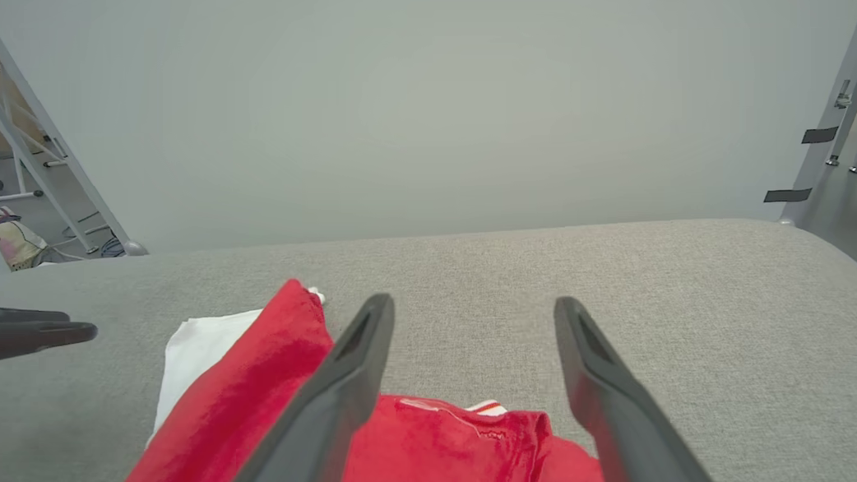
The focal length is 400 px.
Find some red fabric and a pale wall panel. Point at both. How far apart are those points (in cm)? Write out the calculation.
Red fabric: at (443, 469), depth ~ 19.9 cm
Pale wall panel: at (427, 99), depth ~ 56.9 cm
Offset across the image ~ 34.2 cm
Depth offset = 56.9 - 19.9 = 37.0 cm
Distance = sqrt(offset across the image**2 + depth offset**2) = sqrt(34.2**2 + 37.0**2) = 50.4 cm
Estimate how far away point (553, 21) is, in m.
0.500
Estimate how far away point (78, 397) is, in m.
0.301
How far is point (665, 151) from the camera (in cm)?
58.6
